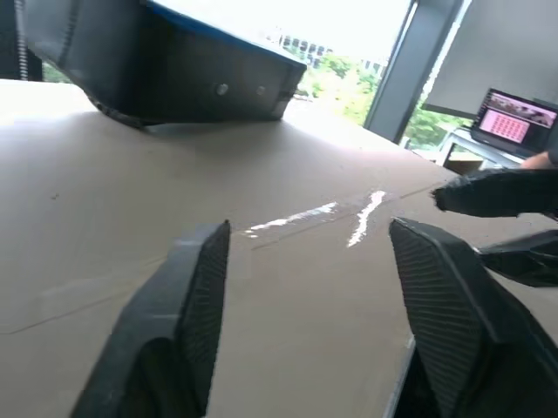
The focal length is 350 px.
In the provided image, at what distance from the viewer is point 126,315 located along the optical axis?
63 mm

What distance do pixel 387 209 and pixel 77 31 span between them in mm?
386

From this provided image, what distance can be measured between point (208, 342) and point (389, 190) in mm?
425

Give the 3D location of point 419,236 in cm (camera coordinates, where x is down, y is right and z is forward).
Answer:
(0.7, 3.5, 8.5)

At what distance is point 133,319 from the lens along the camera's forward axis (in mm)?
62

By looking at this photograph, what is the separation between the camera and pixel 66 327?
0.161 metres

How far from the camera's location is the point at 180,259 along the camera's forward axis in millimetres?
74

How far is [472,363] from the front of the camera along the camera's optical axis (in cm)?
6.3

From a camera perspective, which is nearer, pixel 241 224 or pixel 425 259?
pixel 425 259

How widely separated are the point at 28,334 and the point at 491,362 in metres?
0.179

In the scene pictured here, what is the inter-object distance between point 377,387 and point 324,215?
185mm

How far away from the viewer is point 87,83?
14.54 inches

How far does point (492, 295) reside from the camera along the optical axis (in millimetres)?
64

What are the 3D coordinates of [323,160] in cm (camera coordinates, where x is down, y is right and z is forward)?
(-7.1, 6.5, 49.9)

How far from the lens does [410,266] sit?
0.090 metres

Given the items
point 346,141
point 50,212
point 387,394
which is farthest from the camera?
point 346,141

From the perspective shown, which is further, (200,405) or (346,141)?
(346,141)

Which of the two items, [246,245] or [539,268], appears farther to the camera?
[246,245]

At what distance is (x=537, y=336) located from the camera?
0.059 meters

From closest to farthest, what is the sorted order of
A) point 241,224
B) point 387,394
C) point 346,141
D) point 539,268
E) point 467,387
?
point 467,387
point 539,268
point 387,394
point 241,224
point 346,141

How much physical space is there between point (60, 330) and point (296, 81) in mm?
496

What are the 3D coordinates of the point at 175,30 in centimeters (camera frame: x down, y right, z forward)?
(-17.3, -10.0, 32.9)

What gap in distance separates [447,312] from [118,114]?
393 millimetres
